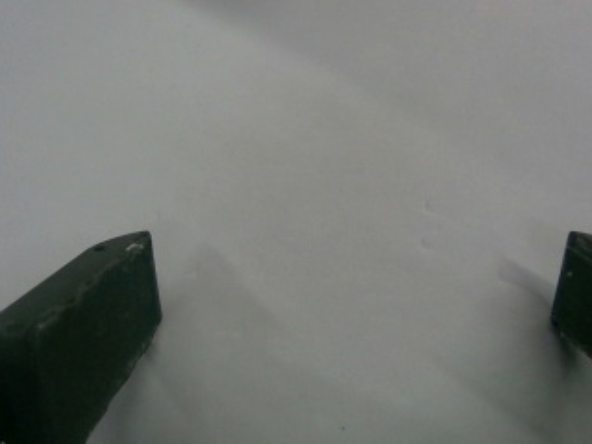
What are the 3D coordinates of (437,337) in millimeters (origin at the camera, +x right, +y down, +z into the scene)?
(33, 27, 92)

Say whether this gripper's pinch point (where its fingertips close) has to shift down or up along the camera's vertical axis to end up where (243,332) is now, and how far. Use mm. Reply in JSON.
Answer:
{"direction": "down", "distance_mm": 19}

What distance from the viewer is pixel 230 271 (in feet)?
0.333

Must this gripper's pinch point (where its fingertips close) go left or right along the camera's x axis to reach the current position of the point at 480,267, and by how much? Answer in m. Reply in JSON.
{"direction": "right", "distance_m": 0.031}

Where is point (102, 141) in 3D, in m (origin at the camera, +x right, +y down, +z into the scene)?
(-0.057, -0.024, 0.123)

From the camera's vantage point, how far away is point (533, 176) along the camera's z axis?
110mm

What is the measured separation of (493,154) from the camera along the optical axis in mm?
114

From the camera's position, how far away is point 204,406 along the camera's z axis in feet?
0.288

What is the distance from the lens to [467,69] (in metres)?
0.130

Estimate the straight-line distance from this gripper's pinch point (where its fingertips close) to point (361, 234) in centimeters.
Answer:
0.8

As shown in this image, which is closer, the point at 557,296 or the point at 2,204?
the point at 557,296

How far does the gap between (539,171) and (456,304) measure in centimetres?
4.9

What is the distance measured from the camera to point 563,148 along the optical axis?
0.114m

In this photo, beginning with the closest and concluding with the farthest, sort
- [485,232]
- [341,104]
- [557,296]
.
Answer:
[557,296] < [485,232] < [341,104]

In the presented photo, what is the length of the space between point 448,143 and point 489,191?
0.019m

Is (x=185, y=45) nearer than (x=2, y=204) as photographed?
No

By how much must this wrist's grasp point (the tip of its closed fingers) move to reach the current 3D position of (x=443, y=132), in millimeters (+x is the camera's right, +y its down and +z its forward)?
(29, -33, 7)

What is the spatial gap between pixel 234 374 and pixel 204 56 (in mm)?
103

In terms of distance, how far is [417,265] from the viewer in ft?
0.327

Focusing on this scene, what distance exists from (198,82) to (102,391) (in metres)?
0.098

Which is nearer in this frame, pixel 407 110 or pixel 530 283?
pixel 530 283

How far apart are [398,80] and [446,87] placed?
0.61 inches

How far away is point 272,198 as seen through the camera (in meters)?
0.111

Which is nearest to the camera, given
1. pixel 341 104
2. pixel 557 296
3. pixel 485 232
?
pixel 557 296

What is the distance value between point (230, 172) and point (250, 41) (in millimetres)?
54

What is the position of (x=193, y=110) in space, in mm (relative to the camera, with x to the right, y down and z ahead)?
(-32, -35, 127)

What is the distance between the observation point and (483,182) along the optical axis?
0.360 feet
